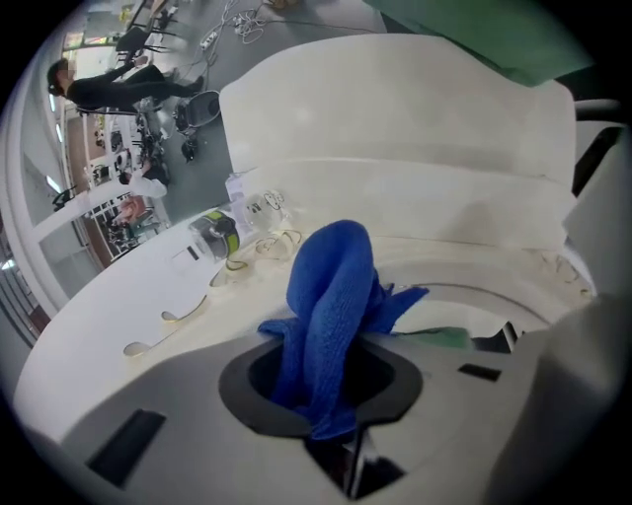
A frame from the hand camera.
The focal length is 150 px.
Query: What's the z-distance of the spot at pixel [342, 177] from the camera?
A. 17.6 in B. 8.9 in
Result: B. 8.9 in
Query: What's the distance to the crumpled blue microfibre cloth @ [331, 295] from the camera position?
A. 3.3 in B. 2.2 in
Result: A. 3.3 in
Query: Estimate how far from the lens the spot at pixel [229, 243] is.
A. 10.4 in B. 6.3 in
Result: B. 6.3 in
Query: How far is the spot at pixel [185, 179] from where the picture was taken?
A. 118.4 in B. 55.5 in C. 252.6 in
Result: B. 55.5 in
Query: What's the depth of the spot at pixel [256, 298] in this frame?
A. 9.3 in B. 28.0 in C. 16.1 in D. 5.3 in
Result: D. 5.3 in
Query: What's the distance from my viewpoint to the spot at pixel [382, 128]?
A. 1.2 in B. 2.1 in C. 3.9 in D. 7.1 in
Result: D. 7.1 in
